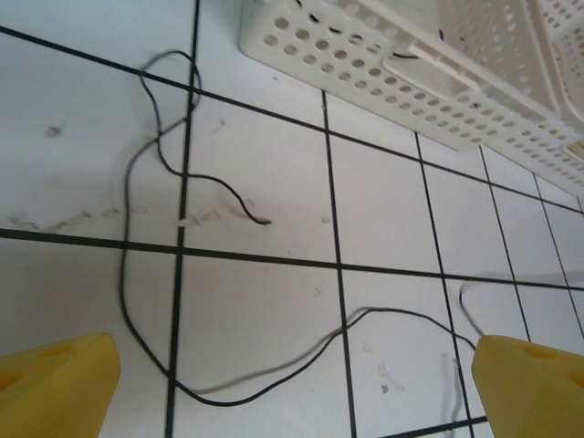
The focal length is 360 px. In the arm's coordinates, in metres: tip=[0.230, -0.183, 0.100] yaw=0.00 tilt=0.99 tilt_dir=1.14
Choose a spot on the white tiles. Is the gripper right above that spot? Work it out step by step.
White tiles: pixel (255, 310)
Where the gripper would land: (188, 361)
Error right in the picture ~ 0.033 m
Error up in the picture ~ 0.026 m
Picture right, in the arm's axes = (cos(yaw), sin(yaw)) = (cos(0.00), sin(0.00)) = (1.000, 0.000)
Picture up, in the arm's axes = (-sin(yaw), cos(yaw)) = (0.000, 1.000)
Move = error right * picture right + error up * picture up = 0.033 * (1.000, 0.000) + 0.026 * (0.000, 1.000) = (0.033, 0.026) m
New position = tip + move = (0.230, -0.183) + (0.033, 0.026) = (0.263, -0.157) m
Distance to move = sqrt(0.033**2 + 0.026**2) = 0.042 m
Lined up (within 0.02 m)? 0.042 >= 0.02, so no
